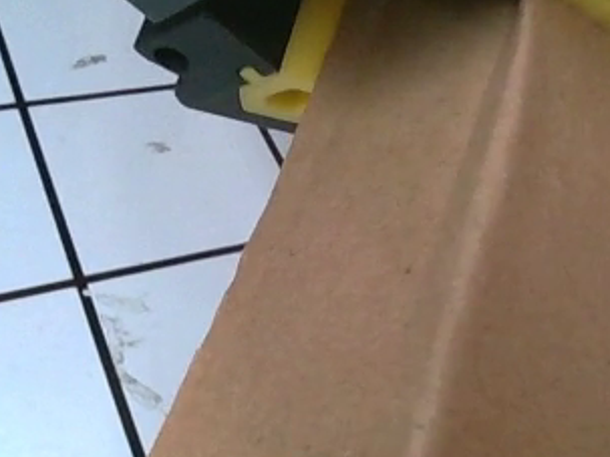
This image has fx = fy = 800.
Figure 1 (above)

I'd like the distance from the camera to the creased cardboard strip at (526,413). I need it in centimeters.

It's 8.5 cm away.

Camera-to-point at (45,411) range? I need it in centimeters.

That's 26.2 cm.

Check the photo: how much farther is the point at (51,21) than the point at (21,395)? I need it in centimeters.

The point at (51,21) is farther by 13.1 cm.

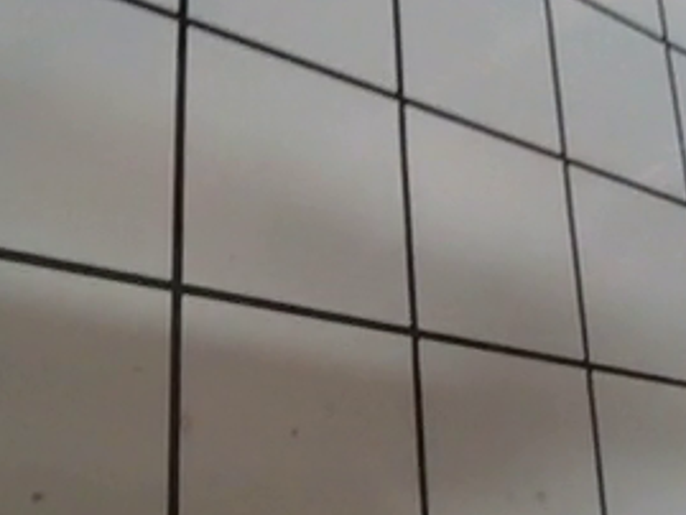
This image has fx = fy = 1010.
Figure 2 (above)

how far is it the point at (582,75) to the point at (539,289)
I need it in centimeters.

~13.1 cm

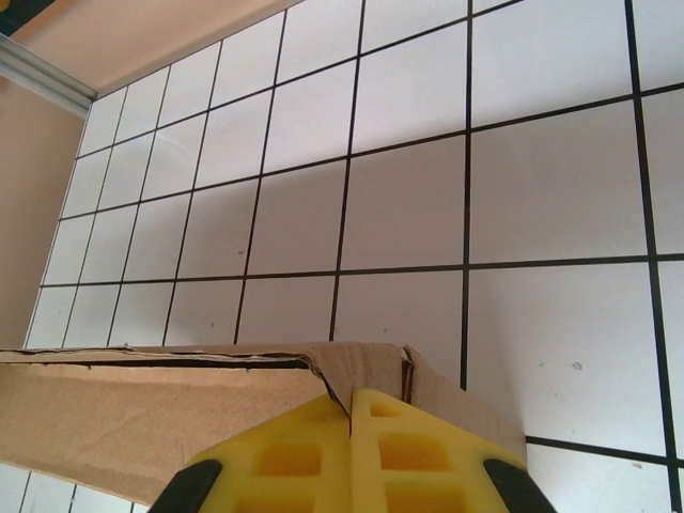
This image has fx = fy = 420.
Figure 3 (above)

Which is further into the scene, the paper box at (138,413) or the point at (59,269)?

That's the point at (59,269).

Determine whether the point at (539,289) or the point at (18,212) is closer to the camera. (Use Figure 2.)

The point at (18,212) is closest.

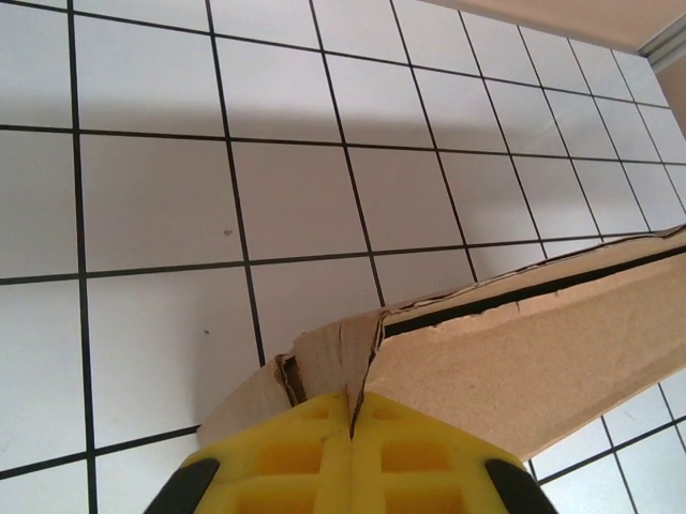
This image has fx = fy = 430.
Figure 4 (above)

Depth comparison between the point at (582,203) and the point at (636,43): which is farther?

The farther one is the point at (636,43).

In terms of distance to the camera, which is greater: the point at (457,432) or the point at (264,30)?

That would be the point at (264,30).

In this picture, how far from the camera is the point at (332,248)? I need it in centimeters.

Looks like 32.7 cm.

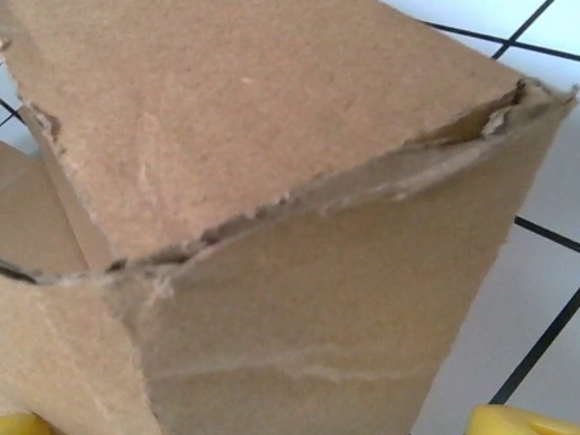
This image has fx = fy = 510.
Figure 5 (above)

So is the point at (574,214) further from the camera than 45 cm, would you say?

No.

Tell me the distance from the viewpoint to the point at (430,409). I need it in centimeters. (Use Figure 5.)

Roughly 18.2 cm from the viewpoint.

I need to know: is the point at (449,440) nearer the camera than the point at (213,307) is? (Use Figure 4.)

Yes.

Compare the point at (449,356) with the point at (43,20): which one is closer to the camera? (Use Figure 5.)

The point at (43,20), by the look of it.

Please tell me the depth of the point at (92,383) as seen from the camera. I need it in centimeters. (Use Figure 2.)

It's roughly 29.8 cm from the lens.

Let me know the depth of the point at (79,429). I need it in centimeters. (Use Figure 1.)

26.0 cm from the camera.

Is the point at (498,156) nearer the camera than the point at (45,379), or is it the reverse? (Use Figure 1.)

That would be the point at (498,156).

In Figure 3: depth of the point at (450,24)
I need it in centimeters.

That's 33.3 cm.

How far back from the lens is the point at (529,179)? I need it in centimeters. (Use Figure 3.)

It's roughly 26.8 cm from the lens.

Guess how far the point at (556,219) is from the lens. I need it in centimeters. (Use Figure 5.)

Depth: 21.7 cm.

